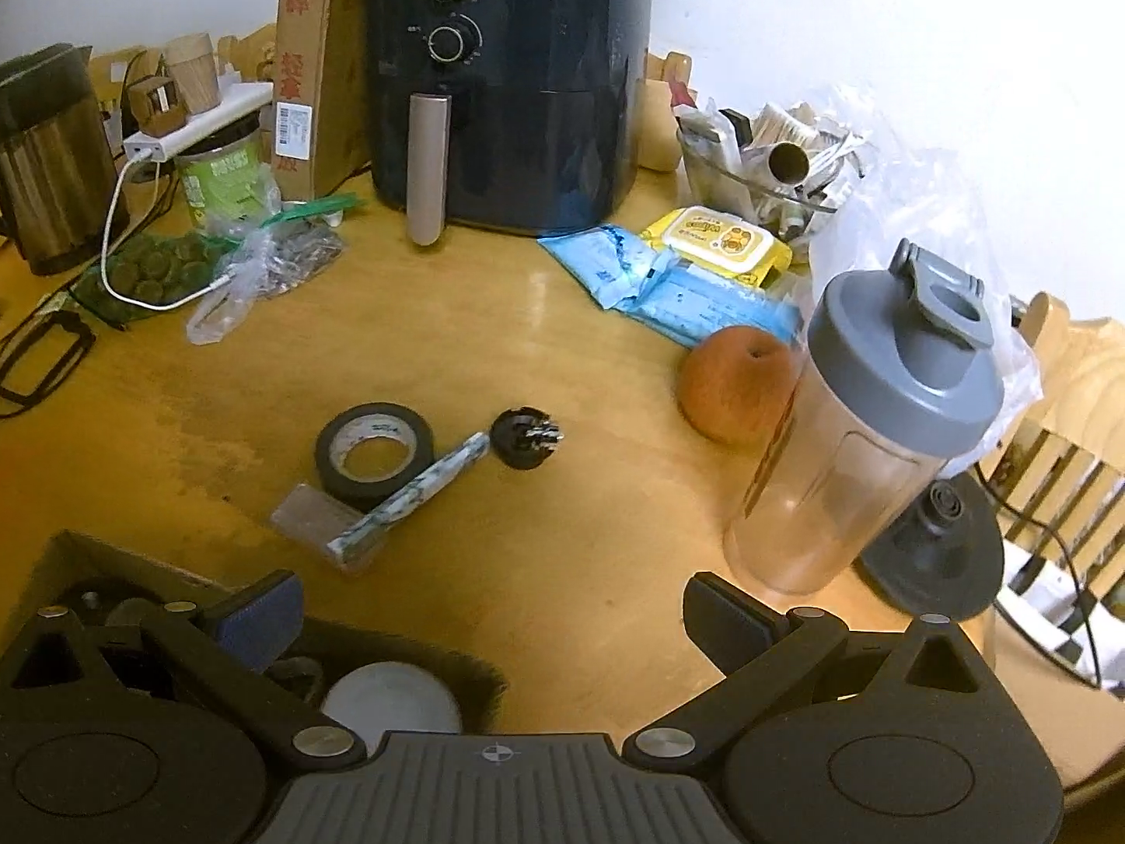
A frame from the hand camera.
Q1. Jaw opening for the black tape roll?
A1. approx. 75 millimetres

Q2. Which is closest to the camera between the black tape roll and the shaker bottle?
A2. the shaker bottle

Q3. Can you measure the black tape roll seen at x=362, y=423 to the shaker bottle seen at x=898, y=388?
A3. approx. 298 millimetres

